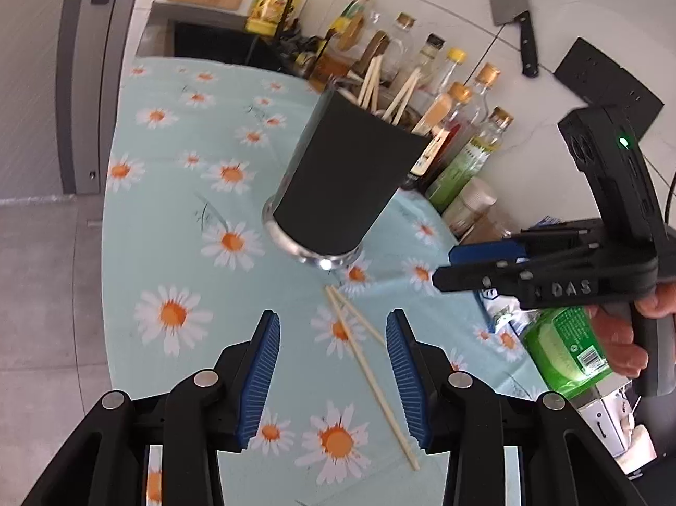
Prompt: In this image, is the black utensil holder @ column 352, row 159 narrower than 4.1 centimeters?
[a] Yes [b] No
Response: b

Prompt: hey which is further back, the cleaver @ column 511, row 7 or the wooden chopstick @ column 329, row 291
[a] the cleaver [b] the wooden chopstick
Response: a

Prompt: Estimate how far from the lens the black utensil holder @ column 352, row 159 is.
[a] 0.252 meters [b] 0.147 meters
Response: a

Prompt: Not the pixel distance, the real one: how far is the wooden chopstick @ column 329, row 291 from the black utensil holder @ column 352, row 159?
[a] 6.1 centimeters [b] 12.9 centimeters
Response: b

